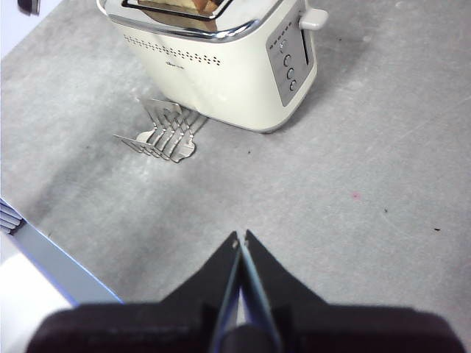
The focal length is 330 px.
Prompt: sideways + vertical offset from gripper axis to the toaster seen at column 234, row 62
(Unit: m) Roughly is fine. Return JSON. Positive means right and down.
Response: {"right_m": -0.01, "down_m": -0.06}

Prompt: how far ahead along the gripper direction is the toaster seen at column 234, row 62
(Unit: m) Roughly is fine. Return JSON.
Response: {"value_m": 0.27}

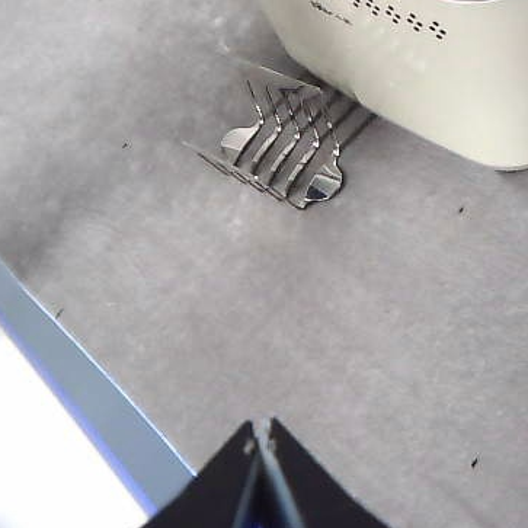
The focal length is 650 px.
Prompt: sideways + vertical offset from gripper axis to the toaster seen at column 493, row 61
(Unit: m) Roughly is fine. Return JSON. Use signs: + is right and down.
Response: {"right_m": 0.11, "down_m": -0.07}

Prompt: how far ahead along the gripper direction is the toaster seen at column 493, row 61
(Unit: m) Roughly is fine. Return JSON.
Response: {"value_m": 0.24}

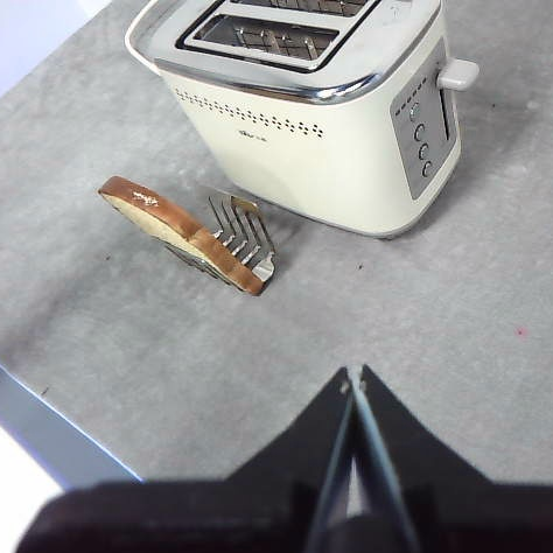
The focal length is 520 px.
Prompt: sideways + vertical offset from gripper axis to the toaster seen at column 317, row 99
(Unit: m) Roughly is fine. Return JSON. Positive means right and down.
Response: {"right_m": -0.03, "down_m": -0.06}

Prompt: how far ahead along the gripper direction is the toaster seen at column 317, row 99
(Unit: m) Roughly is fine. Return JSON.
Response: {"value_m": 0.28}

